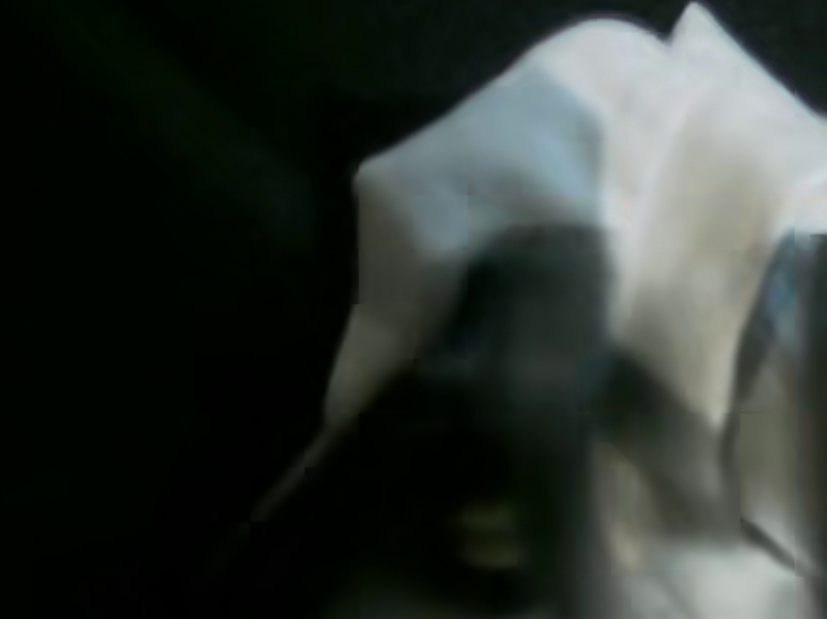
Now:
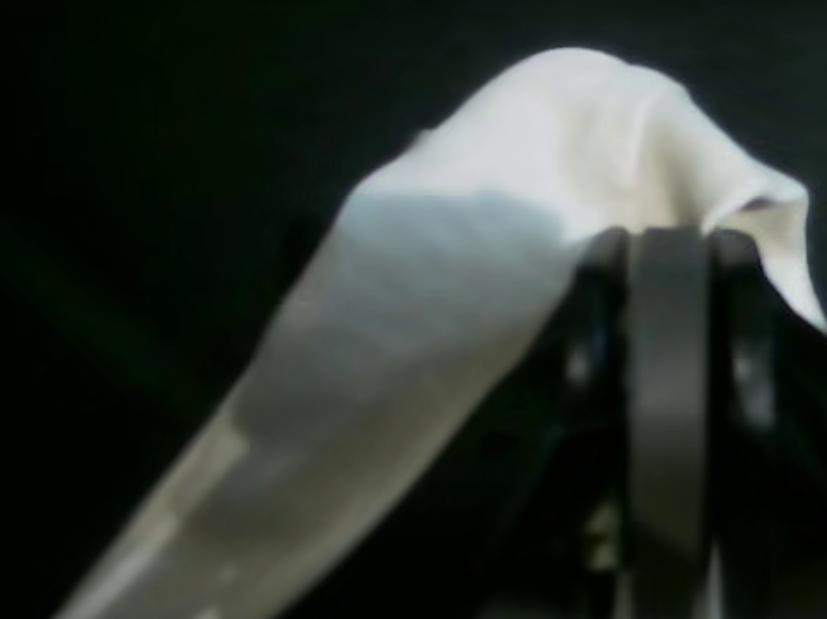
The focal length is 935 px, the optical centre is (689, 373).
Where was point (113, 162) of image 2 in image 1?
[321, 29]
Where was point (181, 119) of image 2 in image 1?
out of view
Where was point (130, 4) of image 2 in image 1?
out of view
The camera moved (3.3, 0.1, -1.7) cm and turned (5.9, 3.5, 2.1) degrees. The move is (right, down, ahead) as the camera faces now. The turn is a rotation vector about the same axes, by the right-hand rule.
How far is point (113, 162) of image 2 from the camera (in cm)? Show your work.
In image 1: (321, 29)
Lens distortion: small
With the camera's turn undone = (321, 29) rotated by (-5.9, -3.5, -2.1) degrees = (255, 142)
Parallax in x = 255 − 113 = 142 px
Pixels from centre = 255 − 689 = -434 px
Depth = (focal length × move right − pixels from centre × move ahead) ÷ parallax = (935 × 3.3 − (-434) × (-1.7)) ÷ 142 = (3085.5 − 737.8) ÷ 142 = 2347.7 ÷ 142 = 16.5 cm
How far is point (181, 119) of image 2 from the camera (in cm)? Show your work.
In image 1: out of view, so can't triangulate
Depth ≈ 16.0 cm
